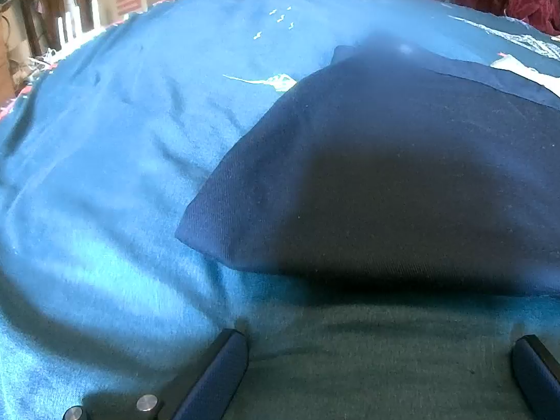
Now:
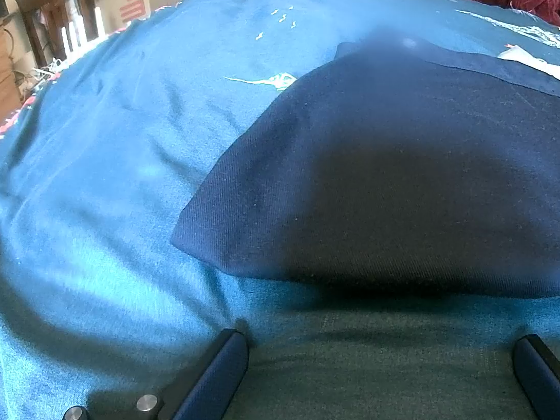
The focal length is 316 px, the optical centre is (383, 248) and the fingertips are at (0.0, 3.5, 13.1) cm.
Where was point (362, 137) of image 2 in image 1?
[361, 140]
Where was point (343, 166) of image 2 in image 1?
[344, 168]
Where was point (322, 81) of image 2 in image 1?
[323, 84]
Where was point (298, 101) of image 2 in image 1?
[299, 103]
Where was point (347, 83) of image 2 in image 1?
[346, 86]
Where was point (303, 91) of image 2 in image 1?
[304, 93]
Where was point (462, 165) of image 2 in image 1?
[456, 170]
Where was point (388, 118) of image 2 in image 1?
[385, 123]
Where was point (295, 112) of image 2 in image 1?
[296, 114]
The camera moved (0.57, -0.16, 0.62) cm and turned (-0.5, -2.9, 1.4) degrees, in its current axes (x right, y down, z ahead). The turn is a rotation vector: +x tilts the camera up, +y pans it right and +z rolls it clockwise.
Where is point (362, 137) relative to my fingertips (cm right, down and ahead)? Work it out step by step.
Same point in image 1: (361, 140)
Lens distortion: too large to triangulate
Estimated depth ≈ 15.6 cm
Right of the camera ≈ -1.1 cm
Down from the camera ≈ -5.7 cm
Offset = (right, down, depth) - fingertips = (-1.1, -5.7, 15.6) - (0.0, 3.5, 13.1) = (-1.1, -9.2, 2.5) cm
If I closed now, would that point be between the fingertips? no
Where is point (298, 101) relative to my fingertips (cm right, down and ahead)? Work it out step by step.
Same point in image 1: (299, 103)
Lens distortion: large, but it mostly cancels out here
Without the rotation = (299, 103) rotated by (0.5, 2.9, -1.4) degrees = (312, 103)
Parallax in x = 312 - 298 = 14 px
Pixels from centre = 312 - 383 = -71 px
Depth = (focal length × move right - pixels from centre × move ahead) / parallax = (316 × 0.57 - (-71) × 0.62) / 14 = (180.12 - (-44.02)) / 14 = 224.14 / 14 = 16.0 cm
Right of the camera ≈ -4.8 cm
Down from the camera ≈ -8.2 cm
Offset = (right, down, depth) - fingertips = (-4.8, -8.2, 16.0) - (0.0, 3.5, 13.1) = (-4.8, -11.7, 2.9) cm
If I closed now, would that point be between the fingertips? no
